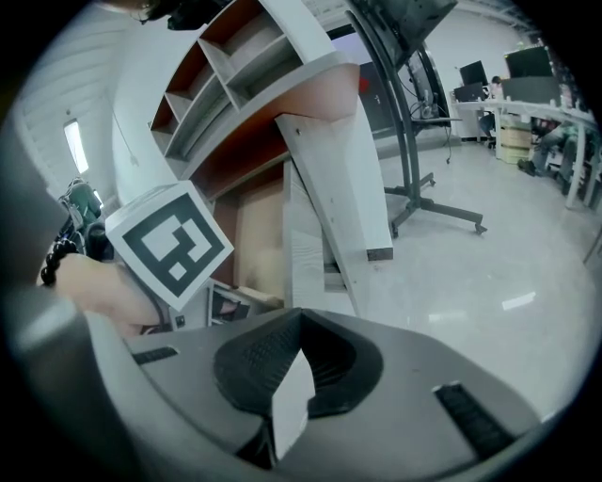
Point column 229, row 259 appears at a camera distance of 26.8 centimeters.
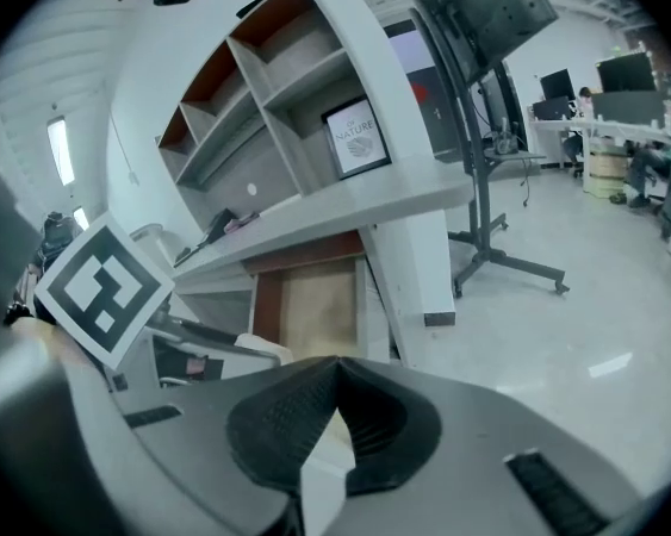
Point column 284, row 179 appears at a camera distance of 59.5 centimeters.
